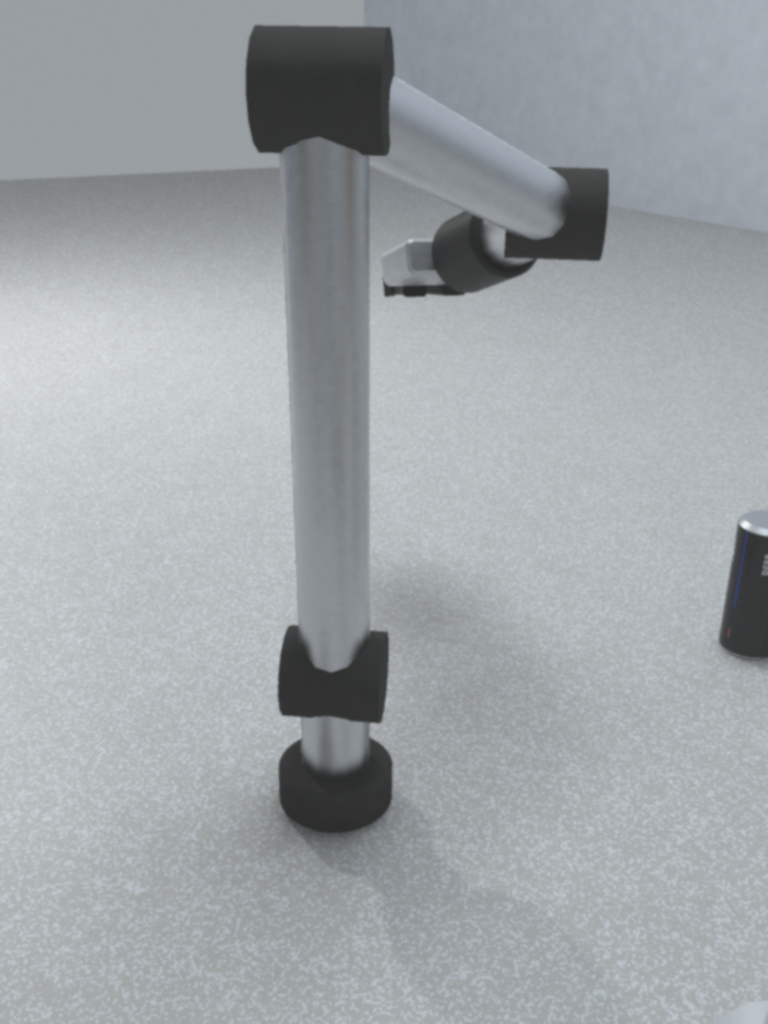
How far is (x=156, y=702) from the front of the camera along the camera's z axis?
902 millimetres

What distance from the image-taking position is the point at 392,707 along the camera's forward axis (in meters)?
0.90

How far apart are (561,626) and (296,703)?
0.39 m

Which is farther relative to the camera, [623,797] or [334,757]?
[623,797]

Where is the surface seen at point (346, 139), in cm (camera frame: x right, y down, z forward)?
(-2.0, -19.6, 55.0)

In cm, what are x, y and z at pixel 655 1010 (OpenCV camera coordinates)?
(16.0, 29.5, 61.9)

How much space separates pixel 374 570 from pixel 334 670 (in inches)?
16.81

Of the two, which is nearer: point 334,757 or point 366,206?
point 366,206

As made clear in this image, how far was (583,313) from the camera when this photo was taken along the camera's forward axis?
2.28 metres

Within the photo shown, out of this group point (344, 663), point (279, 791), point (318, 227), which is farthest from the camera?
point (279, 791)

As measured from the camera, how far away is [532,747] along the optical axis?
851mm

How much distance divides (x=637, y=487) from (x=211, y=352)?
2.987 feet

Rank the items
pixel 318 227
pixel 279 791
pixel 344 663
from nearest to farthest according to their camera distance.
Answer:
pixel 318 227 → pixel 344 663 → pixel 279 791

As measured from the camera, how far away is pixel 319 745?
0.74 metres

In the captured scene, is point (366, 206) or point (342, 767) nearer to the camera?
point (366, 206)

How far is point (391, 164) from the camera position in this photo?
603mm

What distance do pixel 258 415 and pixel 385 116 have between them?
1080 millimetres

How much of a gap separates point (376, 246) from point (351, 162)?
99.80 inches

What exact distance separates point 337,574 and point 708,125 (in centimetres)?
329.7

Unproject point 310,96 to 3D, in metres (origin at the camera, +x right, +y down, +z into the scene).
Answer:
(-0.038, -0.212, 0.534)

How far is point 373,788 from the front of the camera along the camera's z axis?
75.0 centimetres

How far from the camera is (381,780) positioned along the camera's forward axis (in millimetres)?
758

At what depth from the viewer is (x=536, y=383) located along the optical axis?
1.79 meters
